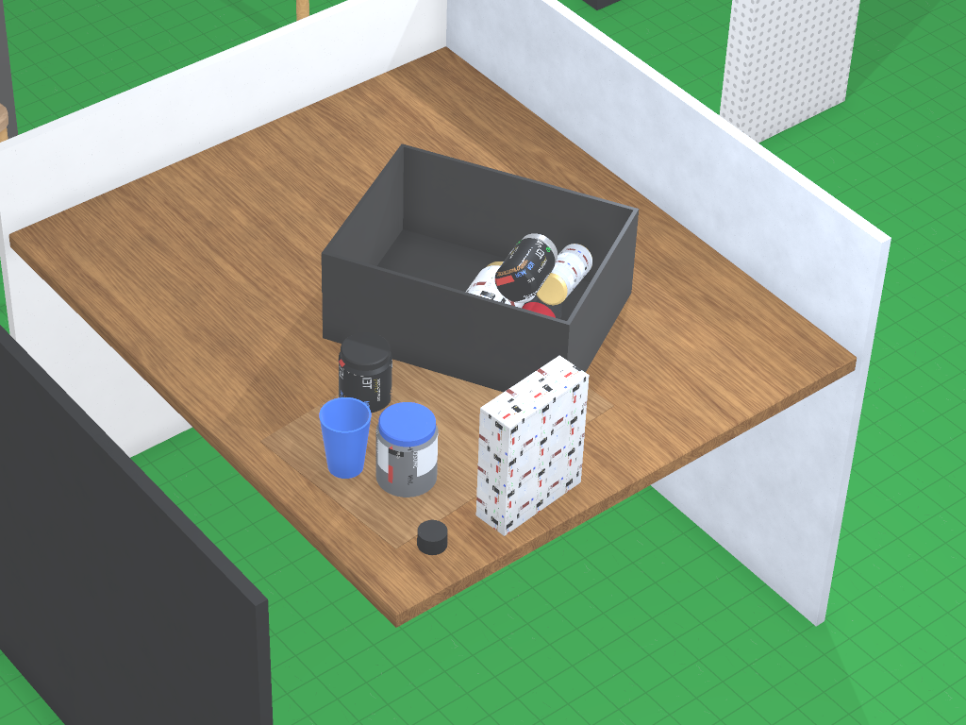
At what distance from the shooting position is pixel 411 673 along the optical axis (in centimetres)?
424.6

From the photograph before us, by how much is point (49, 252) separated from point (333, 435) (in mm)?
705

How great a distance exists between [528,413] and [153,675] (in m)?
0.69

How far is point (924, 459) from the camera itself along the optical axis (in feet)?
15.31

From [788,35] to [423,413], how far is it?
1869 mm

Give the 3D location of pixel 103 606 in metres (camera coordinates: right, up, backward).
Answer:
(-0.559, -0.359, -3.757)

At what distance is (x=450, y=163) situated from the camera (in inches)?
158.31

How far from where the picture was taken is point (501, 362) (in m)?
3.83

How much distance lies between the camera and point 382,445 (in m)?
3.64

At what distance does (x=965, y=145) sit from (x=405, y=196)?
172.9 centimetres

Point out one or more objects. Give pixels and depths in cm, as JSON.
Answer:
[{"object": "can", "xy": [566, 274], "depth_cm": 389.4}]

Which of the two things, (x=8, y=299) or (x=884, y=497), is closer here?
(x=8, y=299)

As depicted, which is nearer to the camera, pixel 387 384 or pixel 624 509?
pixel 387 384

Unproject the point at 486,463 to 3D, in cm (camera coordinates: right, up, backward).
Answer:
(0.5, -14.1, -358.5)

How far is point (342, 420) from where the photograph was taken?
3.72 metres

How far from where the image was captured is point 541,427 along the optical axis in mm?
3561

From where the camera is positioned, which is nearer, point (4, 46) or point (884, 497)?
point (884, 497)

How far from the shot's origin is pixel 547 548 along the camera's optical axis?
4.47 m
